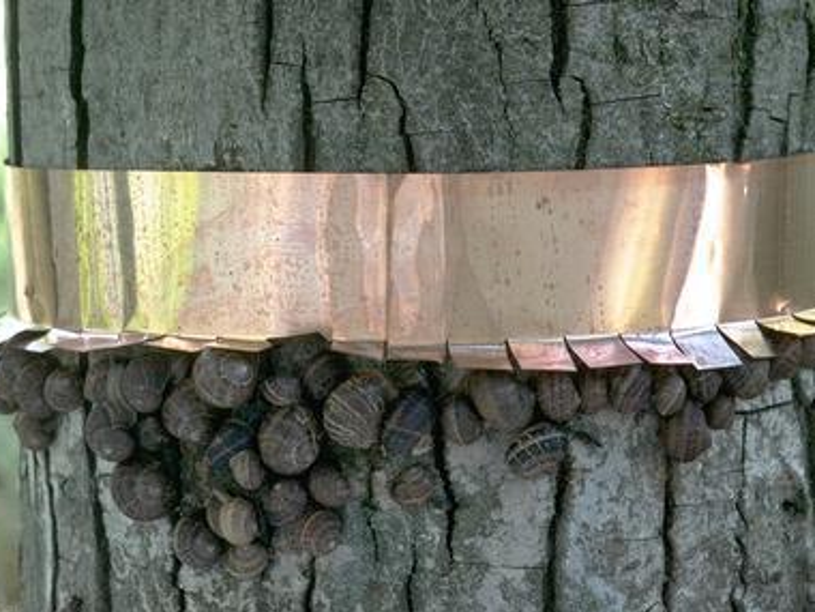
<question>Quick one: is the brown snail shell near x=354, y=411 under 5.7cm wide?
a: No
b: Yes</question>
<answer>b: Yes</answer>
